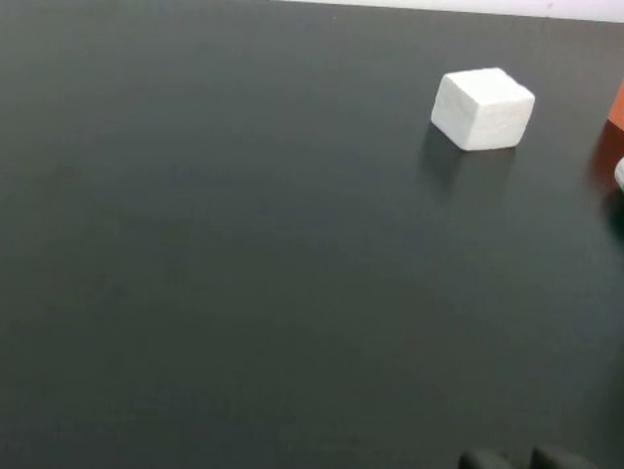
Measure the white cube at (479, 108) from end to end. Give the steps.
Physical size: about 4.9 cm
Endpoints: (433, 108), (531, 108)
Size in the image = 531 - 433 = 98 px
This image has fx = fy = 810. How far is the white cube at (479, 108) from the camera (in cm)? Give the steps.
Depth = focal length * physical size / size in the image = 810 * 4.9 / 98 = 40.5 cm
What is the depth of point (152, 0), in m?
0.54
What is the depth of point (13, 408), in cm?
25.0
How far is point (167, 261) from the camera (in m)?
0.32
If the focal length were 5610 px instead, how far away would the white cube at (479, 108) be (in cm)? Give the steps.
Depth = focal length * physical size / size in the image = 5610 * 4.9 / 98 = 280.5 cm
